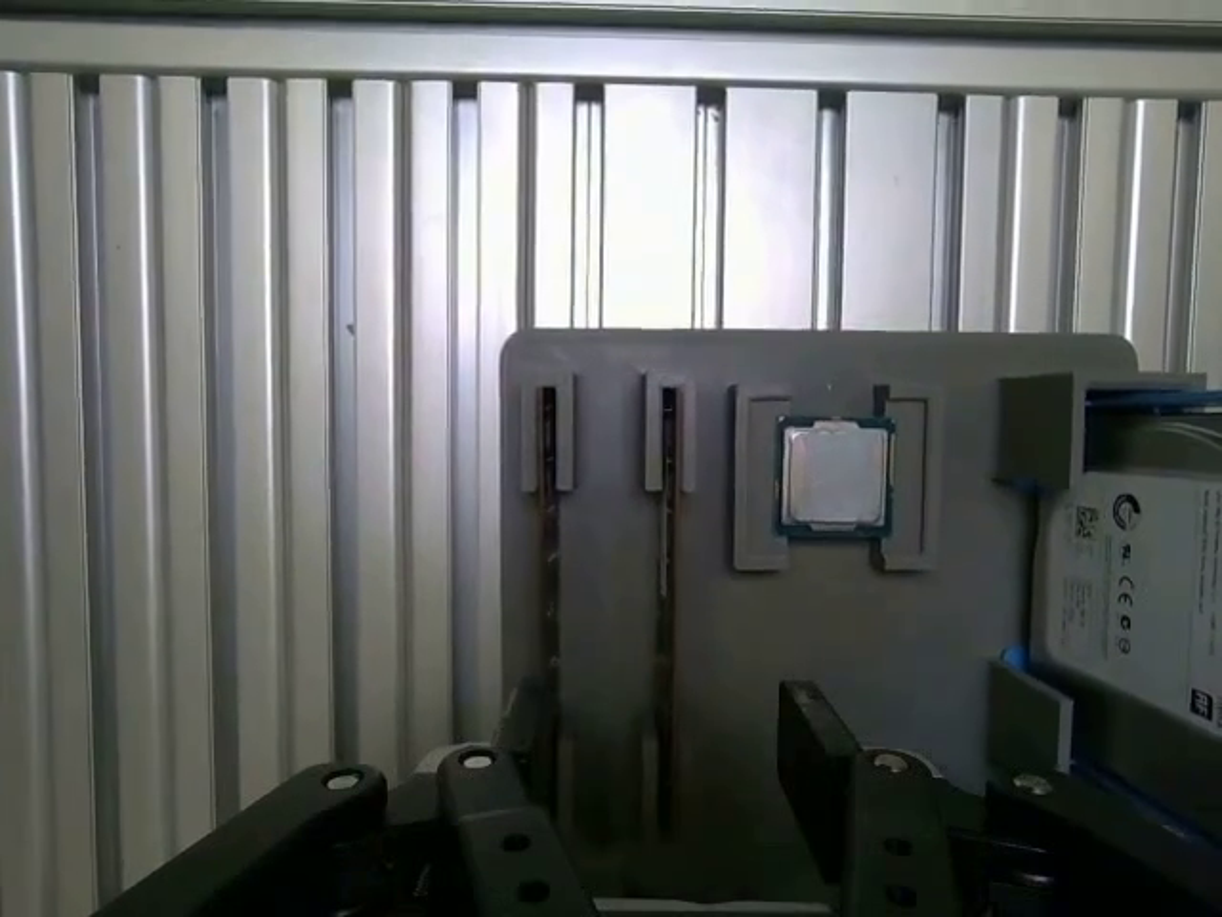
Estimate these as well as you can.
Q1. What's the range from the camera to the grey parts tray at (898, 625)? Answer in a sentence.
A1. From where the picture was taken, the grey parts tray at (898, 625) is about 244 mm away.

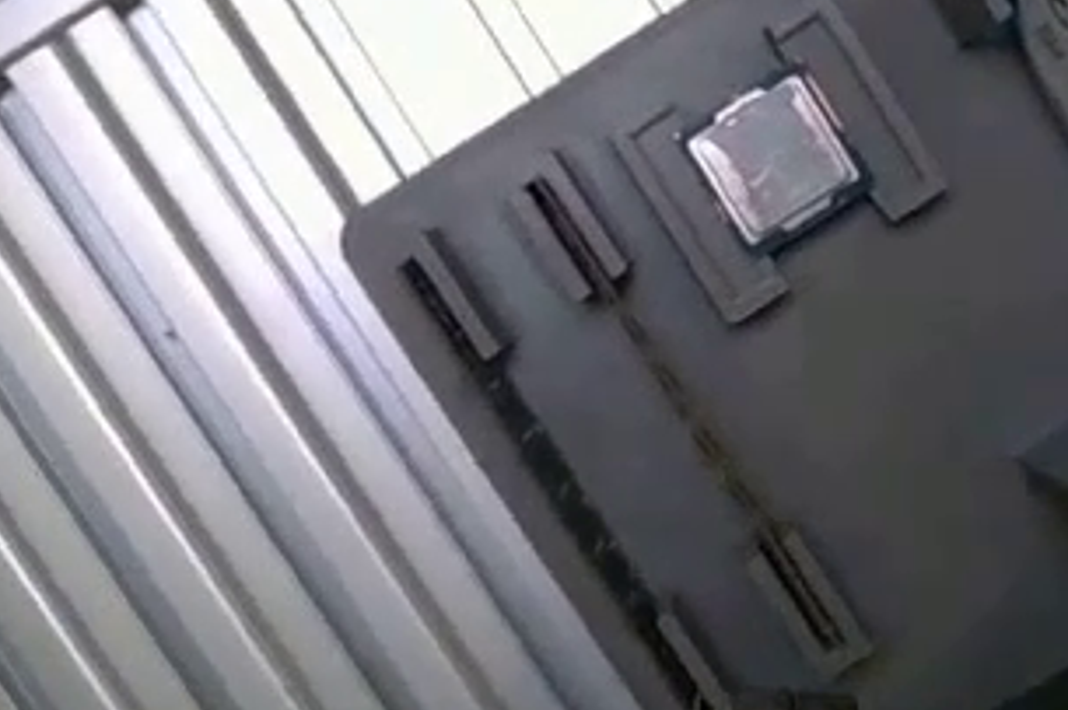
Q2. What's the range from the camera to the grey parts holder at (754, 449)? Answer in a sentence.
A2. From where the picture was taken, the grey parts holder at (754, 449) is about 351 mm away.

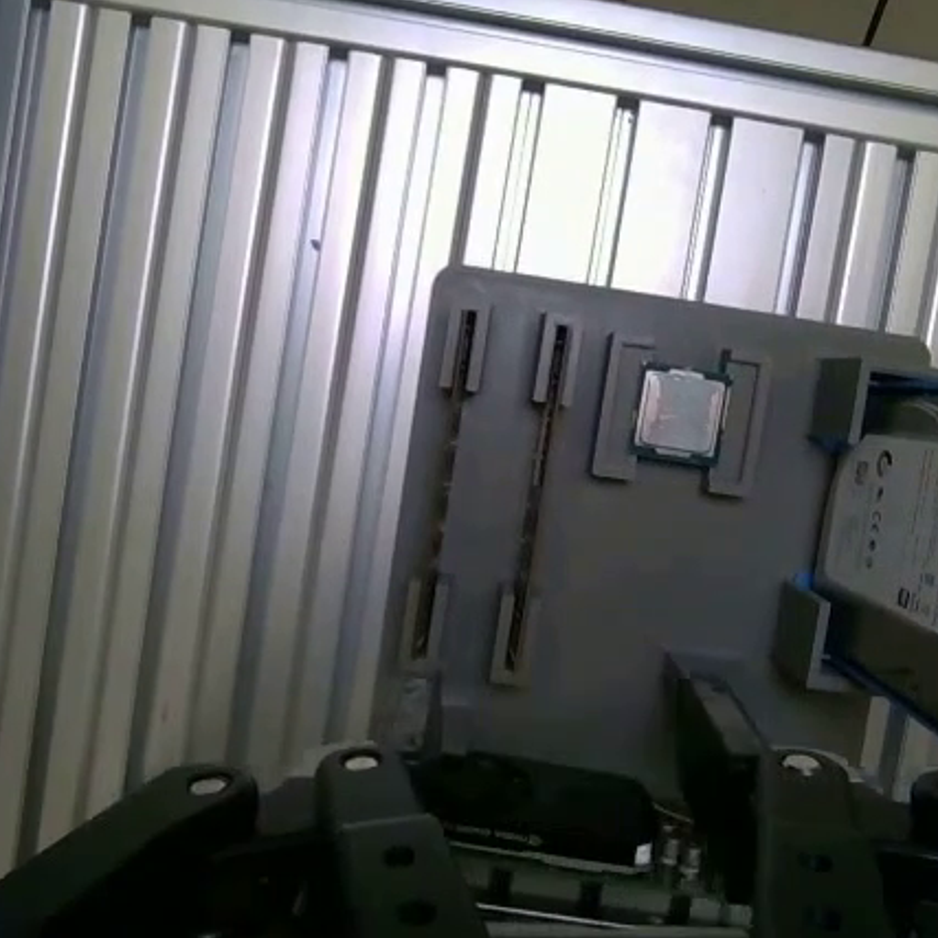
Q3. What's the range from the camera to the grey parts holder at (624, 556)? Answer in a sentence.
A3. From where the picture was taken, the grey parts holder at (624, 556) is about 353 mm away.

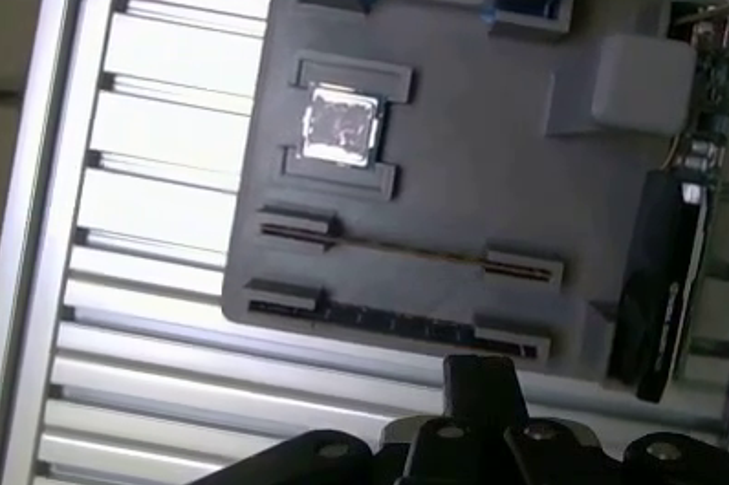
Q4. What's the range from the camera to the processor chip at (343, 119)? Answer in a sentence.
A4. From where the picture was taken, the processor chip at (343, 119) is about 339 mm away.

